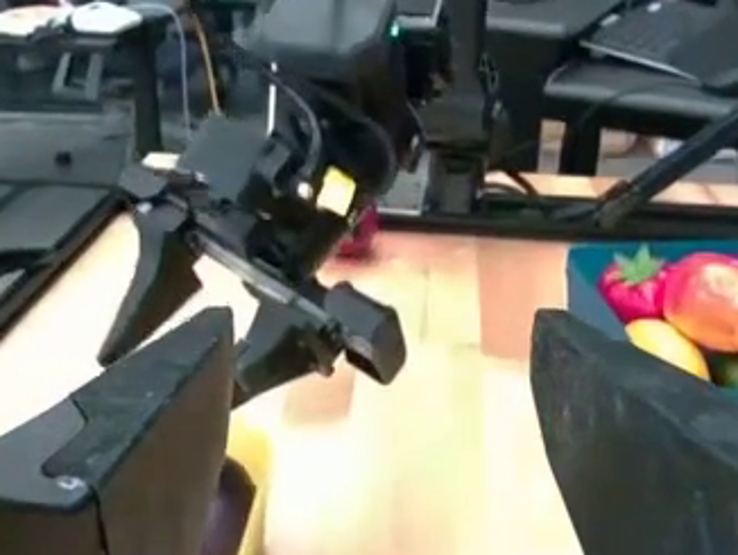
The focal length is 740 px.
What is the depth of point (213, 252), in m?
0.379
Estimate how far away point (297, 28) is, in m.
0.335
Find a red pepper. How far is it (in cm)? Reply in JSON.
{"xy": [630, 284], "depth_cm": 54.5}
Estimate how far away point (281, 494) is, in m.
0.447
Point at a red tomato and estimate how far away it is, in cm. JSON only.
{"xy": [727, 297], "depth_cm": 47.2}
